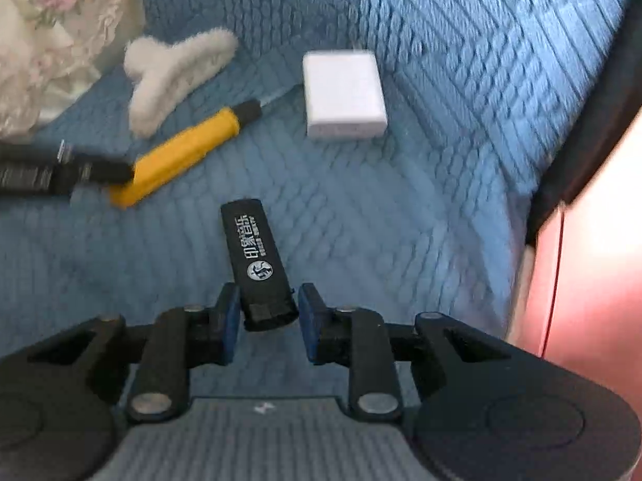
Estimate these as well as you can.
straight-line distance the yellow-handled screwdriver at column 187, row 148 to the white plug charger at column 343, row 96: 10 cm
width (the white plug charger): 5 cm
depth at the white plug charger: 23 cm
